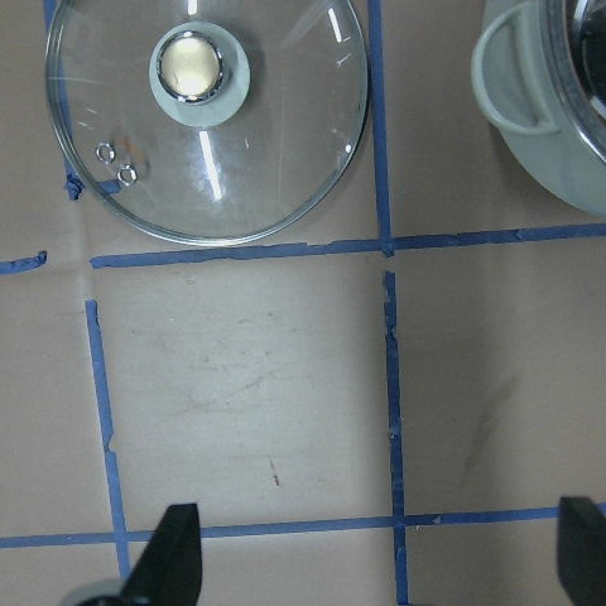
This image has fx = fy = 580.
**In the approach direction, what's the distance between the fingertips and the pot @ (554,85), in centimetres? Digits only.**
16.5

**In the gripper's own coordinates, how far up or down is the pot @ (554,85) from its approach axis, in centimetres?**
up by 15.7

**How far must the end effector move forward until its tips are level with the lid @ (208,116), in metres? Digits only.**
0.283

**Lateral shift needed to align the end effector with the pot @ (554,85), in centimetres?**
right by 10.7

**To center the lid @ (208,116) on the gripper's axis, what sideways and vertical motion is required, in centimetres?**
left by 10.0; up by 16.6

